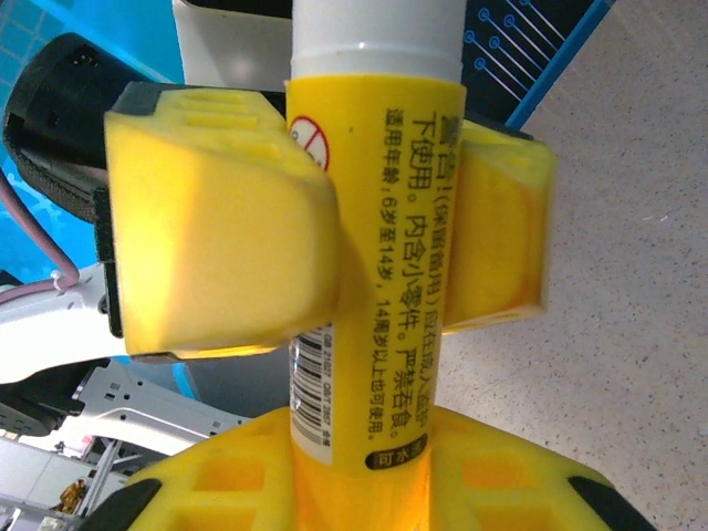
[INFO] required fingertip move to reach the yellow glue stick: 0.1 cm right, then 6.8 cm up, then 1.3 cm back.
